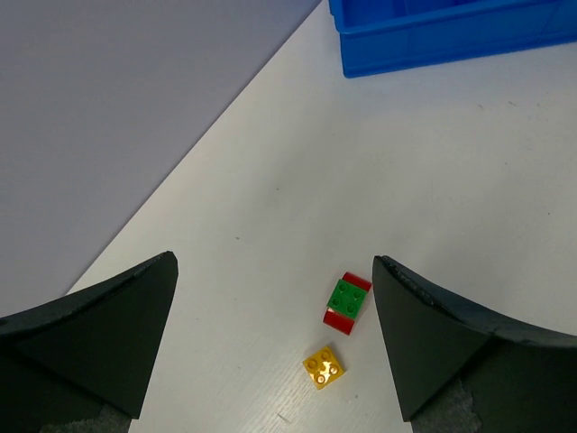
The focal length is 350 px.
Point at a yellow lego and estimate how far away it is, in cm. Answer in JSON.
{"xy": [323, 367], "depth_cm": 35.9}
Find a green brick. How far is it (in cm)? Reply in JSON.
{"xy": [347, 298], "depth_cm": 35.8}
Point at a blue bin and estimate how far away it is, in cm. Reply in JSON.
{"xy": [388, 35], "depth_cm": 42.9}
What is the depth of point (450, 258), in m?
0.388
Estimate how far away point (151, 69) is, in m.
0.396
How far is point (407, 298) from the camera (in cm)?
10.5
